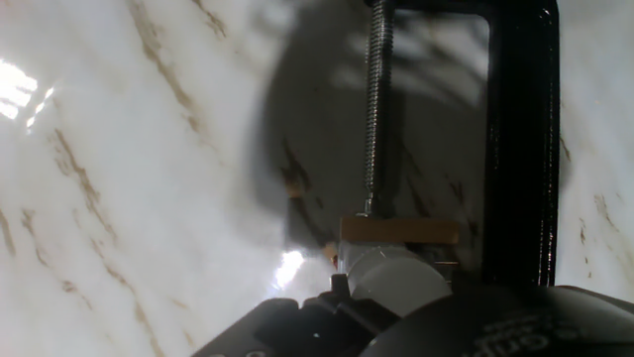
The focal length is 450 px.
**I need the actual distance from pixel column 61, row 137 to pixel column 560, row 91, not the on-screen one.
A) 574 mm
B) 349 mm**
B

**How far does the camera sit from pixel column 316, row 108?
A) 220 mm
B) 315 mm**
B

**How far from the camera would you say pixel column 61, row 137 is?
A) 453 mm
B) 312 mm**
B

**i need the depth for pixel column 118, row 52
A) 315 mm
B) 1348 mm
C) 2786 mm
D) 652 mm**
A

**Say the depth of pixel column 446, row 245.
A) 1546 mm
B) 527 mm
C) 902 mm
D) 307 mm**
D

